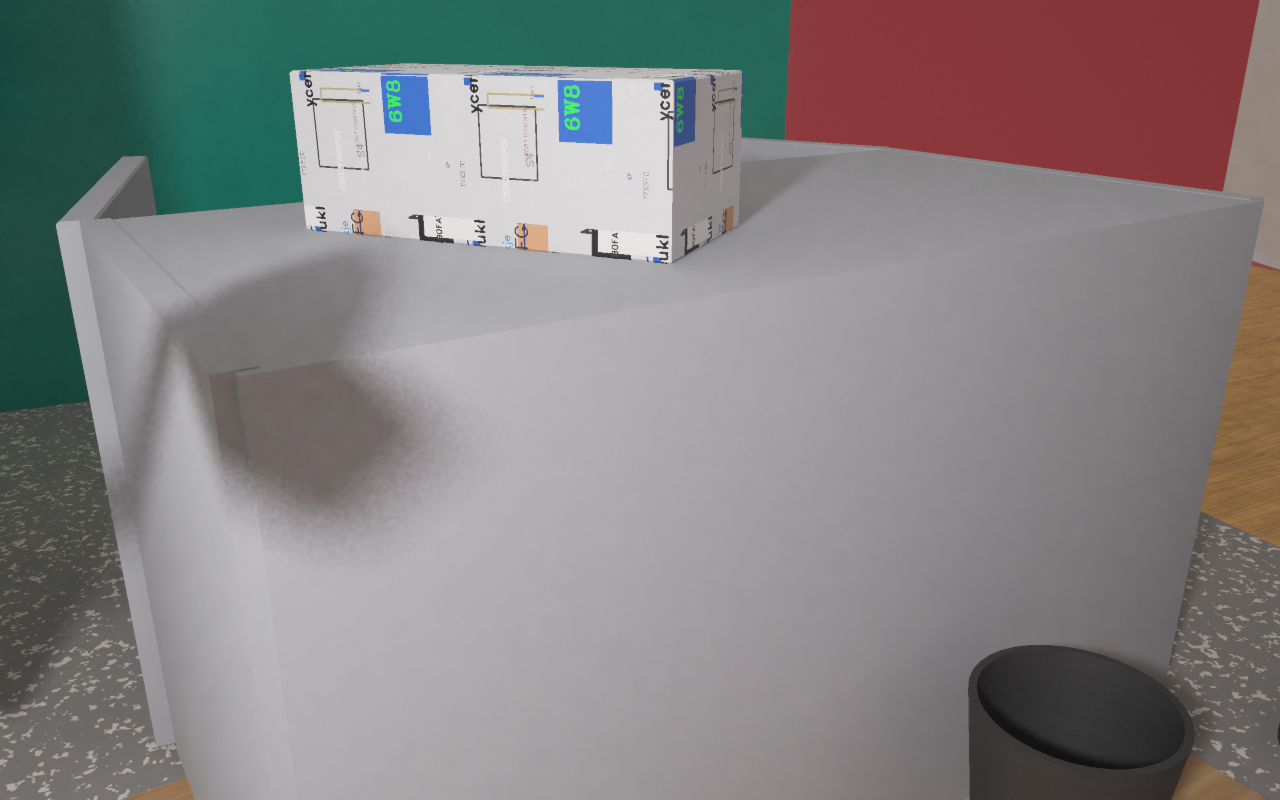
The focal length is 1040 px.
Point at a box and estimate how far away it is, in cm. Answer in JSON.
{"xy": [523, 156], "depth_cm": 34.3}
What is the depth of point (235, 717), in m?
0.30
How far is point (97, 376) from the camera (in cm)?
42.7
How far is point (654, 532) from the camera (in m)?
0.31
